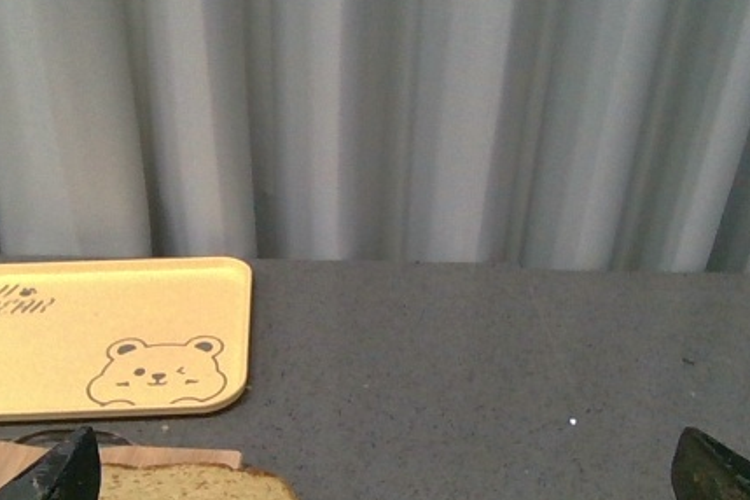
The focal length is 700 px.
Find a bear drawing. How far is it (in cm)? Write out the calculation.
Location: (165, 373)
Edge pixels: (100, 372), (218, 369)
Apparent size = √((218 − 100)² + (372 − 369)²) = 118 px
Physical size ≈ 9.5 cm
Depth = focal length × physical size / apparent size = 700 × 9.5 / 118 = 56.4 cm
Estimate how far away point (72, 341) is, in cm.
60.0
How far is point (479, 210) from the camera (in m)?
0.69
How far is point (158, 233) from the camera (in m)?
0.74
